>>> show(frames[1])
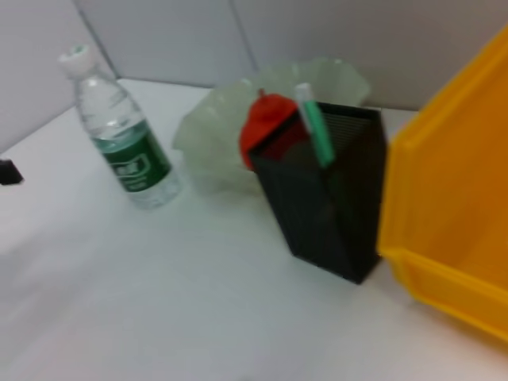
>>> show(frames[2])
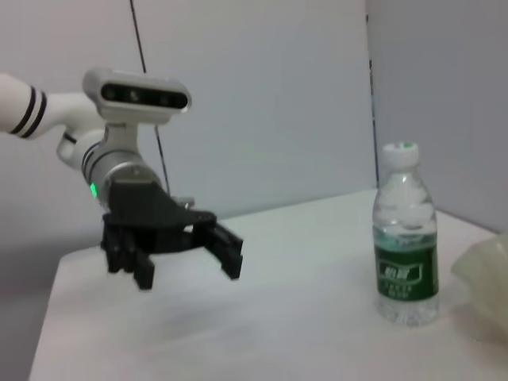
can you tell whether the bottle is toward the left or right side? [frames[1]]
Left.

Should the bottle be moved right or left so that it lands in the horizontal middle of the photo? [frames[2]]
Left.

